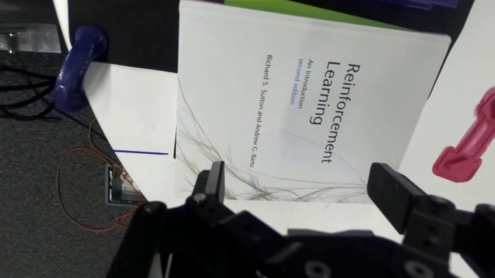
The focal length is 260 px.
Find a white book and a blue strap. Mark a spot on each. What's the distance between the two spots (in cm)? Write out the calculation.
White book: pixel (302, 111), depth ≈ 24.6 cm
Blue strap: pixel (73, 77), depth ≈ 26.1 cm
Difference across the image ≈ 22.5 cm
Depth difference = 26.1 - 24.6 = 1.5 cm
Straight-line distance = sqrt(difference across the image^2 + depth difference^2) = sqrt(22.5^2 + 1.5^2) = 22.5 cm
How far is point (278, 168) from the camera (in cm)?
26.9
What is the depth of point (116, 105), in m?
0.307
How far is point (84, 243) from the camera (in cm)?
127.4
